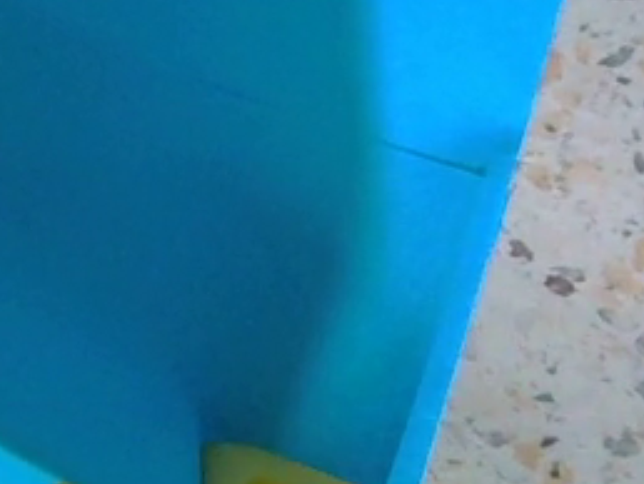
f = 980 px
Query: Camera distance of the spot at pixel (x=128, y=83), in cm? Answer in a sentence.
Result: Along the camera's viewing axis, the spot at pixel (x=128, y=83) is 8.0 cm out.
Query: What is the depth value of the spot at pixel (x=318, y=208), in cm? Answer in a sentence.
Result: Looking through the camera, the spot at pixel (x=318, y=208) is about 8.9 cm away.
Query: i need the depth for the spot at pixel (x=415, y=61)
(Unit: cm) Answer in a sentence.
Result: The distance between the lens and the spot at pixel (x=415, y=61) is 8.9 cm.
Query: what depth is the spot at pixel (x=560, y=78) at
(Unit: cm) Answer in a sentence.
Result: The picture puts the spot at pixel (x=560, y=78) at a depth of 9.7 cm.
Query: What's the camera depth reading for the spot at pixel (x=260, y=113), in cm? Answer in a sentence.
Result: From the viewpoint of this photo, the spot at pixel (x=260, y=113) is 8.6 cm away.
Query: Distance of the spot at pixel (x=146, y=1) from the lens, in cm? Answer in a sentence.
Result: Looking through the camera, the spot at pixel (x=146, y=1) is about 8.0 cm away.
Query: Tell me if the spot at pixel (x=355, y=435) is beyond 20 cm from the camera. Yes or no?
Result: no
